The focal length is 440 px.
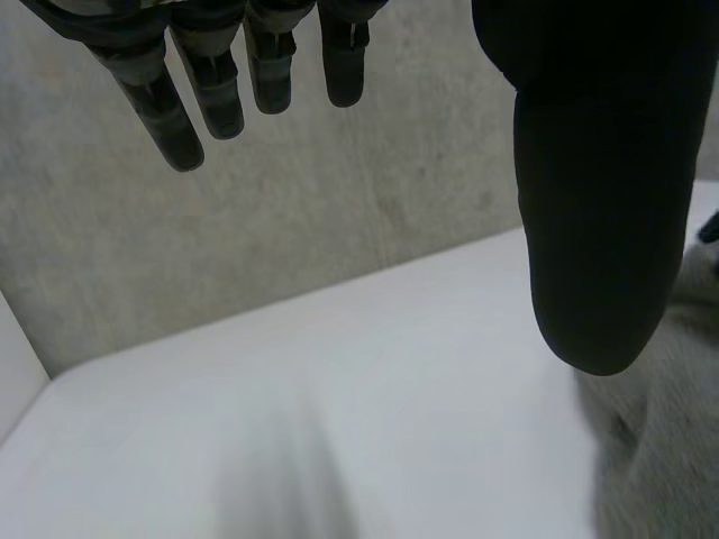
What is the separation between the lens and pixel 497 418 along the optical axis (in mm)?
386

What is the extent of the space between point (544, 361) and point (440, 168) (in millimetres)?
418

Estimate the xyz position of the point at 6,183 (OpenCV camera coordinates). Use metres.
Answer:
(-0.485, -0.123, 0.599)

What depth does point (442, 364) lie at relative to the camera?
1.569ft

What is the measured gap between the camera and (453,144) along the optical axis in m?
0.75

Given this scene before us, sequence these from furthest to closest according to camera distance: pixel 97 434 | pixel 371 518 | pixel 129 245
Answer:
pixel 129 245 → pixel 97 434 → pixel 371 518

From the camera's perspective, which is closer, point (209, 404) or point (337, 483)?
point (337, 483)

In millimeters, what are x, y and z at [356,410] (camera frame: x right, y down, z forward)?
(-4, 137, 440)

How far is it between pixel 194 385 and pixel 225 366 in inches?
1.79

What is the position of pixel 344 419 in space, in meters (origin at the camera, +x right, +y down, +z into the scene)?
(-0.016, 0.144, 0.432)

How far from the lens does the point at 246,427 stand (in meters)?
0.45

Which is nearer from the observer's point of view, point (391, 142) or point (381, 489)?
point (381, 489)

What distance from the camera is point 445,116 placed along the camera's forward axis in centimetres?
73.5

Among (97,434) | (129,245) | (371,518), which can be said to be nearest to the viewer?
(371,518)

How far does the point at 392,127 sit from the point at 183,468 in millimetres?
565

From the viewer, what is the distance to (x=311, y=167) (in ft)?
2.30

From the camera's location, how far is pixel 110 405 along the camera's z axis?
554 millimetres

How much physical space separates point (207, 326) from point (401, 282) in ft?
1.07

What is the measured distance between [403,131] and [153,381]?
533 mm

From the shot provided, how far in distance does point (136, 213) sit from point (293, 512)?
502 mm

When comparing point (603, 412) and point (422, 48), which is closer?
point (603, 412)

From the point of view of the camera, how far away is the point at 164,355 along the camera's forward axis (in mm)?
658

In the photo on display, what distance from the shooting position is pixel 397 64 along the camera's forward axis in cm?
69.0
